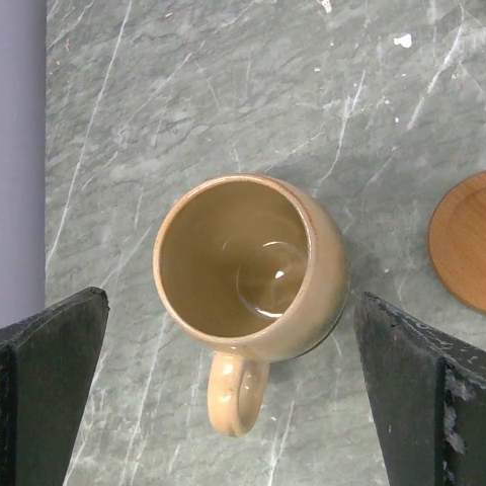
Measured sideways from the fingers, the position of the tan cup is 0.009 m right.
